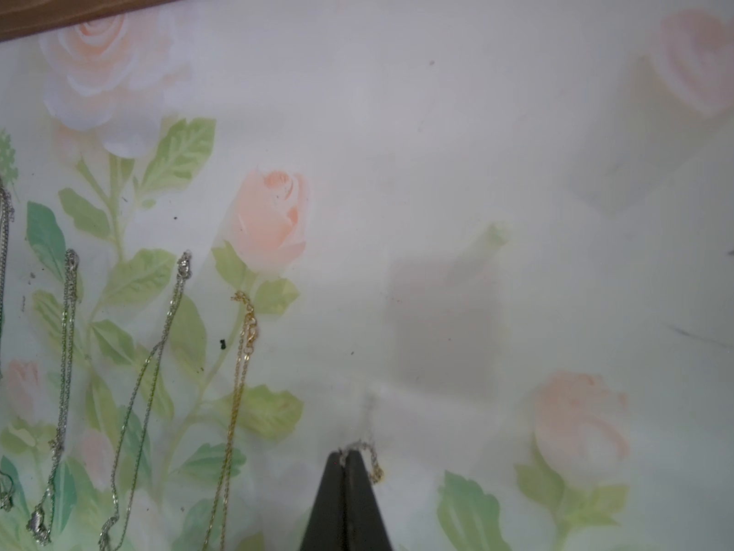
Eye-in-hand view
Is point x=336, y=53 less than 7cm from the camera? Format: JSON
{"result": false}
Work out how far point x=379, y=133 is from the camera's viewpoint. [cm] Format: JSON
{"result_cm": 14.1}
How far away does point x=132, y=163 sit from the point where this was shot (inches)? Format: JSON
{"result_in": 6.7}
